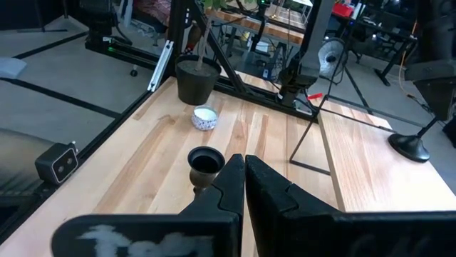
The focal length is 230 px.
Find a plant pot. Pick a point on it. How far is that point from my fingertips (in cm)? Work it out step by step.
Where the fingertips would meet: at (249, 168), depth ≈ 10.9 cm
Plant pot: at (195, 81), depth ≈ 56.5 cm
Forward = object depth − fingertip depth = 56.5 − 10.9 = 45.6 cm
Right of the fingertips ≈ -8.6 cm
Down from the fingertips ≈ -13.1 cm
Distance = √(forward² + right² + down²) = √(45.6² + (-8.6)² + (-13.1)²) = 48.2 cm
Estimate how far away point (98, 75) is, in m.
2.09
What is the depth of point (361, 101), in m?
3.08
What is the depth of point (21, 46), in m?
2.12
